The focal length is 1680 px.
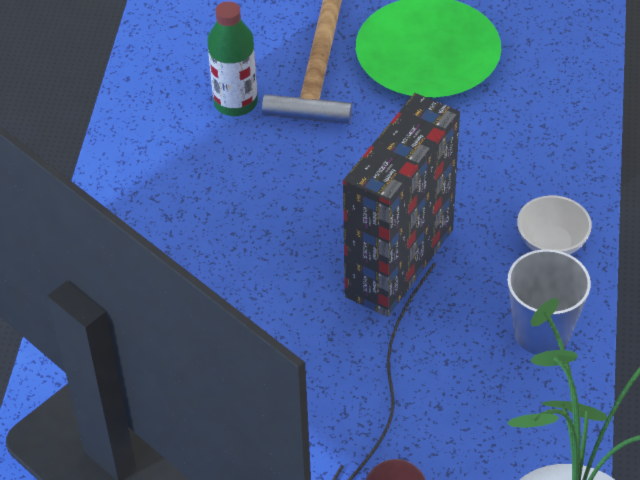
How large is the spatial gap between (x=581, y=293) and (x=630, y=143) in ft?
4.365

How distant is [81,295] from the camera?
62.24 inches

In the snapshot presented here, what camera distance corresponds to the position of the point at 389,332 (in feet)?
6.213

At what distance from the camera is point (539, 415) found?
137.2 cm

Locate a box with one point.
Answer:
(400,203)

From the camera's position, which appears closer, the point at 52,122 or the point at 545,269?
the point at 545,269

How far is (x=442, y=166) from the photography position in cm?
185.8

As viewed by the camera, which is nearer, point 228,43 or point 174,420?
point 174,420

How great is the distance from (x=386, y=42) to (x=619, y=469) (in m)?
0.872

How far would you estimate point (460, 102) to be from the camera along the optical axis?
212.4 cm

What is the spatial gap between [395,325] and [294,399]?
1.751ft

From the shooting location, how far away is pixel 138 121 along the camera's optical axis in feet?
6.940

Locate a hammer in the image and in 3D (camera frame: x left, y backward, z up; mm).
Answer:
(314,79), at (7, -2120, 203)

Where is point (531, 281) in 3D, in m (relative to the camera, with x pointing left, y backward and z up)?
(-0.236, -1.869, -0.046)

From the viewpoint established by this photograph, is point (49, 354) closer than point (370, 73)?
Yes

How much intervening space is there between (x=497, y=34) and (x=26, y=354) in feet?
2.451

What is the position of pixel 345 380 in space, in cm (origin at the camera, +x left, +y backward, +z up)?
(-2.8, -185.3, -15.5)

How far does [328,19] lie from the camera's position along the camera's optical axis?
2191 mm

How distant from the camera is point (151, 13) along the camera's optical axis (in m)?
2.244
